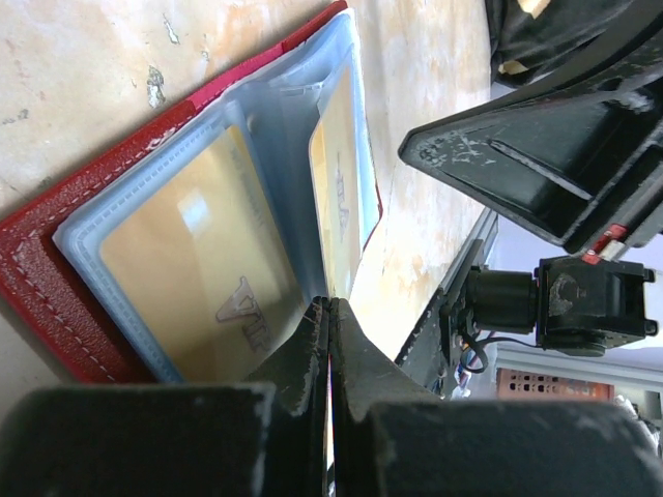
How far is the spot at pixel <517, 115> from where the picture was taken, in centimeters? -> 17.9 centimeters, roughly.
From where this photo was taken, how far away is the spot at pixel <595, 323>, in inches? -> Around 14.6 inches.
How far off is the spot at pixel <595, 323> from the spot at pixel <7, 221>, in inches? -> Straight line: 16.1 inches.
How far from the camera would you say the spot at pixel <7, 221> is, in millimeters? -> 74 millimeters, roughly.
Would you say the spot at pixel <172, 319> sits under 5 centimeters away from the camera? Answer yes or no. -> No.
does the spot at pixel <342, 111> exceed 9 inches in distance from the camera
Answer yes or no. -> No.
